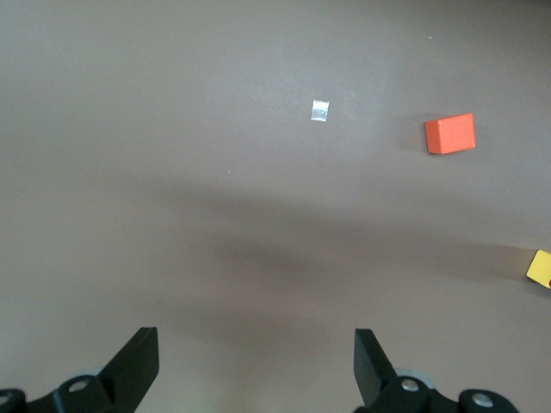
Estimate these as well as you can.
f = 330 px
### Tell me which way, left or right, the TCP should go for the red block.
right

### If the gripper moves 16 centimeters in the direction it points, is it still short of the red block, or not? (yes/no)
Yes.

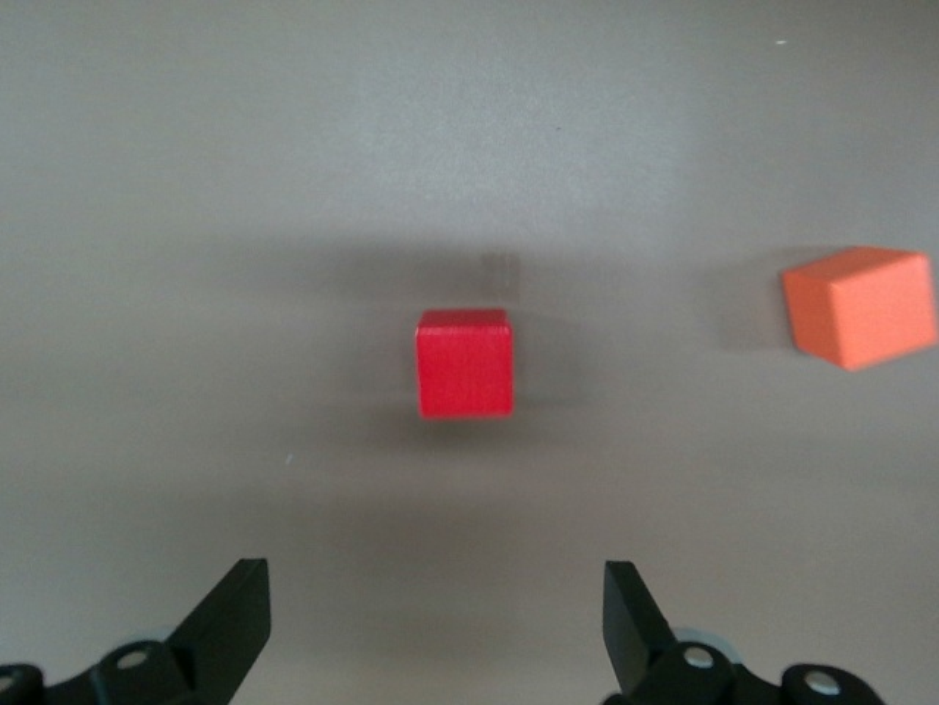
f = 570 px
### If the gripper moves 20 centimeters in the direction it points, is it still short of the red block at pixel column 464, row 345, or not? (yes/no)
No.

